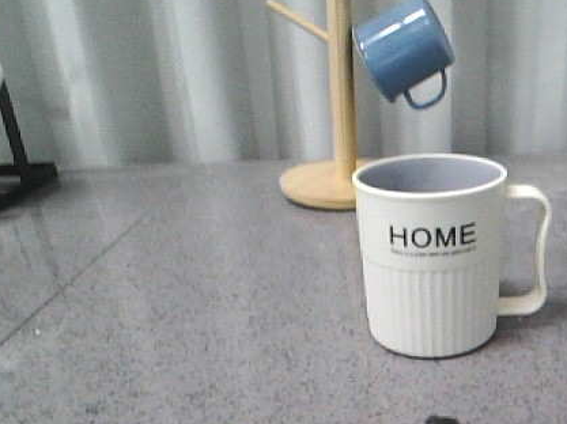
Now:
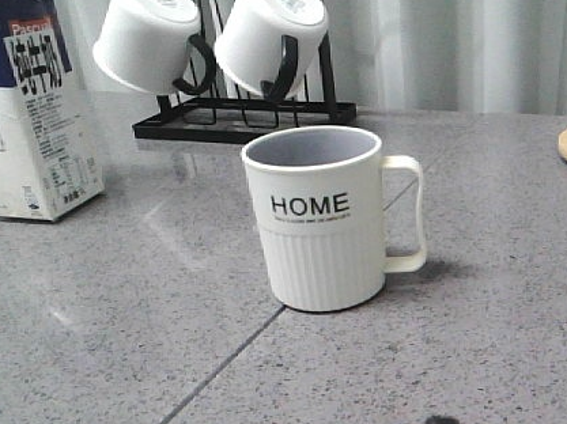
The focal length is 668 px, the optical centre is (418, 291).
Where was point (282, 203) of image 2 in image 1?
out of view
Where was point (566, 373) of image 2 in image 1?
[291, 399]
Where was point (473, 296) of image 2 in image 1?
[190, 340]
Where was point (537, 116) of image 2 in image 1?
[259, 161]
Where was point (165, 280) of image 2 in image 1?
out of view
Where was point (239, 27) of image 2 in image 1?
out of view
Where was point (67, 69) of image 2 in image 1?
out of view
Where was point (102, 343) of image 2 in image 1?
out of view
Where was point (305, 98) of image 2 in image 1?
out of view
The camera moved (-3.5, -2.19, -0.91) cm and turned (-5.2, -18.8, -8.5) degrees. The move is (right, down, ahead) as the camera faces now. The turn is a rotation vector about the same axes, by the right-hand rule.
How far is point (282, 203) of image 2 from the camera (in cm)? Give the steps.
Match in image 1: out of view, so can't triangulate
Depth by eye: about 37.8 cm
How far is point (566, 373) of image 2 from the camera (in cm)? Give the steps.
Match in image 1: (291, 399)
Lens distortion: small
Without the rotation = (291, 399) rotated by (5.2, 18.8, 8.5) degrees = (502, 333)
Disparity in x = 502 - 566 = -64 px
Pixels from centre = 502 - 418 = 84 px
Depth = (focal length * move right - pixels from centre * move ahead) / disparity = (668 * (-3.5) - 84 * (-0.91)) / (-64) = (-2338 - (-76.44)) / (-64) = -2261.56 / (-64) = 35.3 cm
